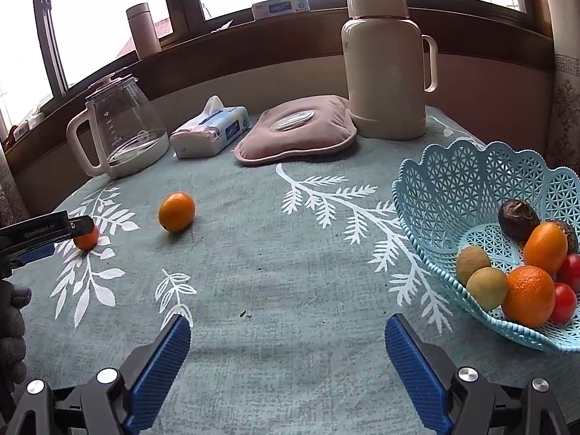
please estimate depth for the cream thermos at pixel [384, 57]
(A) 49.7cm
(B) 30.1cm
(B)

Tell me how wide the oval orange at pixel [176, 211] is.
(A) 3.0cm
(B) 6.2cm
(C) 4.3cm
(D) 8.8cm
(C)

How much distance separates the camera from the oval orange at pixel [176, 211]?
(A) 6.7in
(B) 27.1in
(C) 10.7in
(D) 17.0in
(C)

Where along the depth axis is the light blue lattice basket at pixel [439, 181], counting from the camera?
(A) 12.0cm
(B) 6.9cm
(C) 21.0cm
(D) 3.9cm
(C)

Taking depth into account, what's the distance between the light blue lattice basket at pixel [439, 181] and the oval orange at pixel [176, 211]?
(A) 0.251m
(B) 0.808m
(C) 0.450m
(A)

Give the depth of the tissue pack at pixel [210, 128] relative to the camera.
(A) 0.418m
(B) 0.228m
(A)

